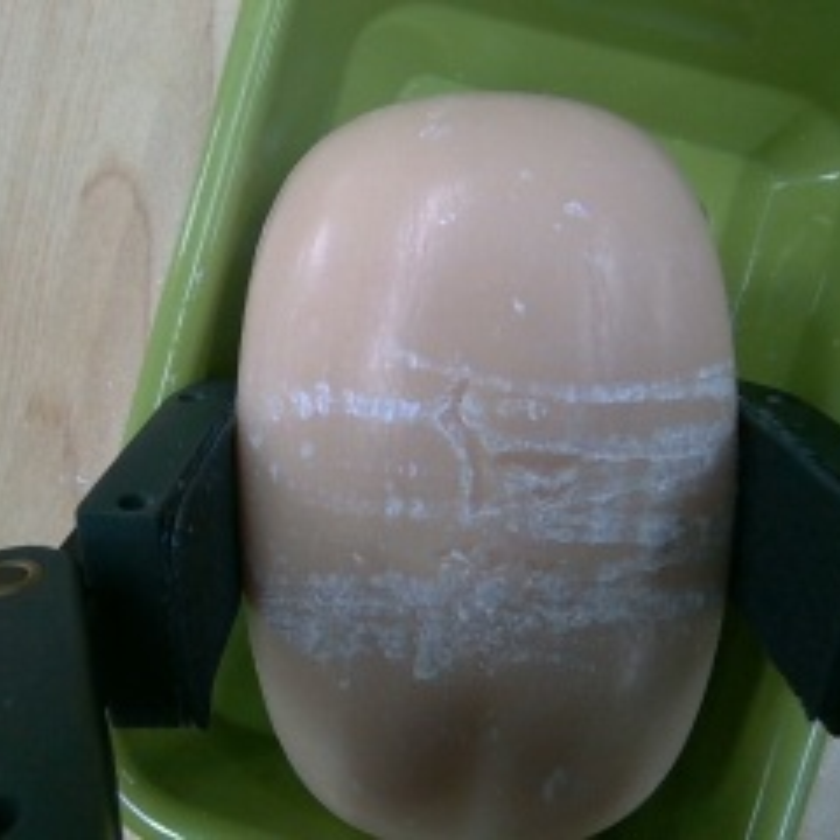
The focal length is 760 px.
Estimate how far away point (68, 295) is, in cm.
12.9
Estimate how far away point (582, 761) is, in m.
0.077
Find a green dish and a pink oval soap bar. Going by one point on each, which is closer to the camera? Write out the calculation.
Green dish: at (827, 110), depth ≈ 9.6 cm
Pink oval soap bar: at (488, 355), depth ≈ 6.9 cm
Comparison: 6.9 < 9.6
Answer: pink oval soap bar
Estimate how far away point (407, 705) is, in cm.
7.5
